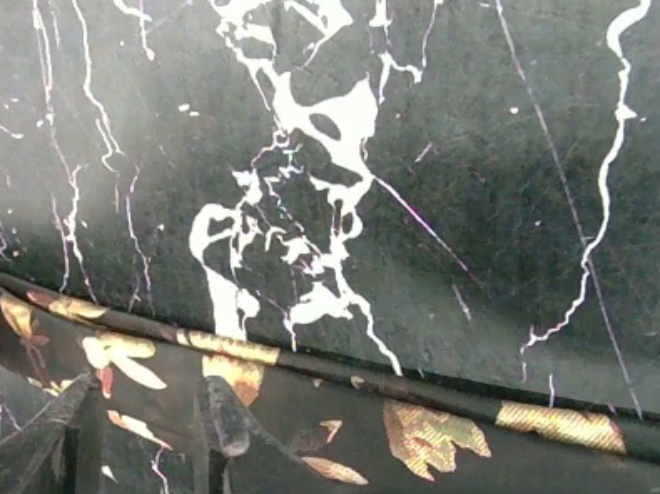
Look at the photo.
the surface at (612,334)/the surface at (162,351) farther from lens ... the surface at (162,351)
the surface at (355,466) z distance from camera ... 201 millimetres
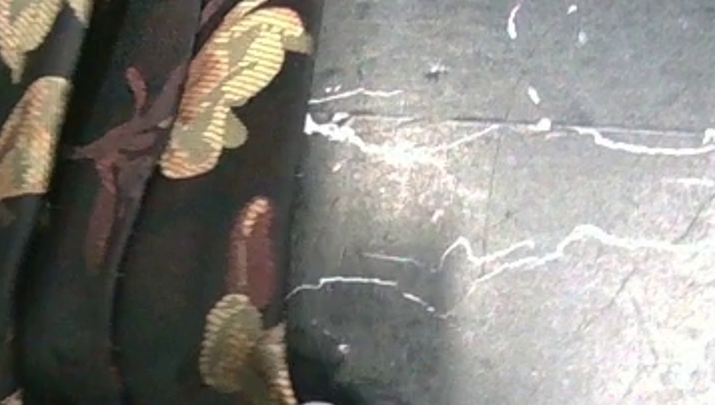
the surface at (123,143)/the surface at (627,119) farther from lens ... the surface at (627,119)
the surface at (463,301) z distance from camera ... 162 millimetres
